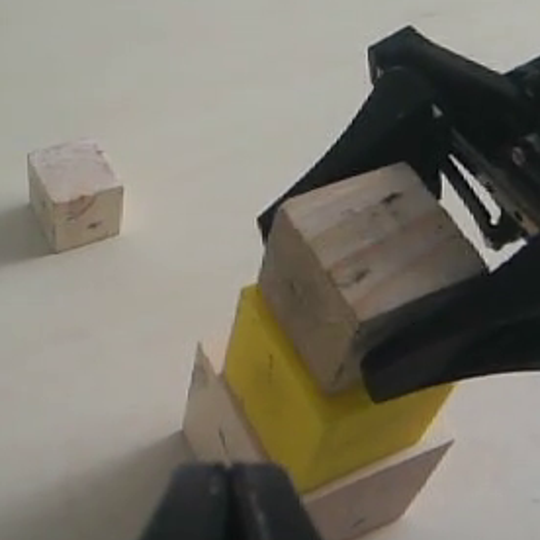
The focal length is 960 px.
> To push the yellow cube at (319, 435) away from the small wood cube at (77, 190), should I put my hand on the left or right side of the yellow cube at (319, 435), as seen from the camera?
left
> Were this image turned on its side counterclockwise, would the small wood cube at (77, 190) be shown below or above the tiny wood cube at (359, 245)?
below
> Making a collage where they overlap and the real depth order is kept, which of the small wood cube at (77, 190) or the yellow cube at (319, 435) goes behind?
the small wood cube
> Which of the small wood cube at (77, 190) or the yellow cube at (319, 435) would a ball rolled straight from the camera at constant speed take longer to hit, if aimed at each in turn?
the small wood cube
